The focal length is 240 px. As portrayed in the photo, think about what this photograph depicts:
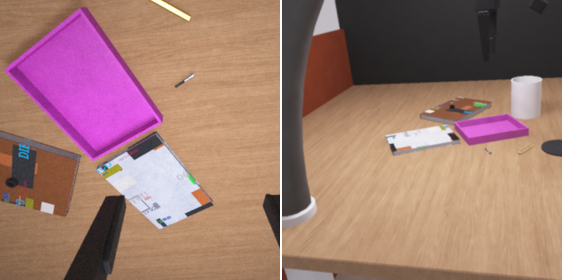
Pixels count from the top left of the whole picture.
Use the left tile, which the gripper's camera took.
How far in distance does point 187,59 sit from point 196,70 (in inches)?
0.74

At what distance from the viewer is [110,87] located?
34.3cm

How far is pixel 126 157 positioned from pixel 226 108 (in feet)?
0.580

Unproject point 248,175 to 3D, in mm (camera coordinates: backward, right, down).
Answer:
(-394, 193, 62)

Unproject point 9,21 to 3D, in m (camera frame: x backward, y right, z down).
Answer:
(-0.321, -0.159, -0.148)

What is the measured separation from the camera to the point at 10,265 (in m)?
0.627

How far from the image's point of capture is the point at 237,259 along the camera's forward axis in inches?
20.53

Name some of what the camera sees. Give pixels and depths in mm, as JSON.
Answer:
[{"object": "bolt", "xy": [184, 80], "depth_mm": 320}, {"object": "nut", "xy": [11, 182], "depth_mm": 436}, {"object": "book", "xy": [155, 181], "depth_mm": 414}, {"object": "tray", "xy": [85, 86], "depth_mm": 348}]

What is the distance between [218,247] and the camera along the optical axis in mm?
507

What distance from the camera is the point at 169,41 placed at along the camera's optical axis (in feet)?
0.988

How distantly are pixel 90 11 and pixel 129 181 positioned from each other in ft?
0.861

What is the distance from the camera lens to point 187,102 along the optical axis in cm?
34.0

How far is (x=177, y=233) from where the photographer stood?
49.6 cm

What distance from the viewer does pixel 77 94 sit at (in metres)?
0.357

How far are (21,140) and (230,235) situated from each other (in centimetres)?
43.9
